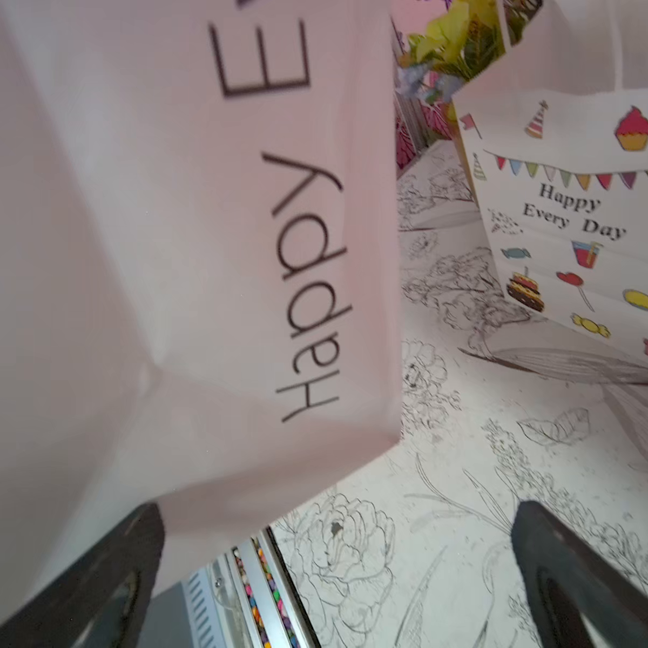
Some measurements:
Find how much the bag at (641, 152) is above or below the end effector axis, per the wrist camera. Answer in centimeters. Answer in JSON. Positive means up.

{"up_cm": 7.3}

Left/right offset of the bag at (641, 152) with respect to the end effector? Answer in centimeters. Answer in JSON. Positive means right.

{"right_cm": 19.1}

Project the fingertip-to-bag at (641, 152) vector onto the approach axis: how long is it? Answer in centimeters. Answer in JSON.

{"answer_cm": 18.8}

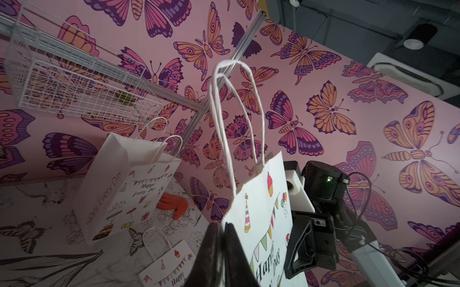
Left/right offset of the bag at (130, 173) with respect to the end effector? Answer in centimeters. Answer in JSON. Positive means right.

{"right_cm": -23.2}

Project the fingertip-to-bag at (130, 173) vector onto the approach axis: how long is it? Answer in centimeters. Answer in JSON.

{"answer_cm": 26.6}

